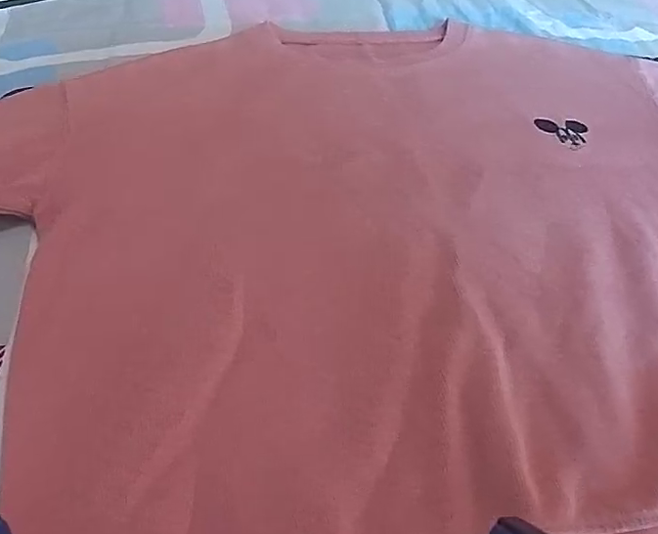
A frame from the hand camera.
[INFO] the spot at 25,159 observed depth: 0.482 m
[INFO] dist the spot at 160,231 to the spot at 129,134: 0.120 m
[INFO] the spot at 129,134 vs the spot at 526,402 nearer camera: The spot at 526,402
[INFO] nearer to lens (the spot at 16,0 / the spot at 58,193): The spot at 58,193
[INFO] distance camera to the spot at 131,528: 0.284 m
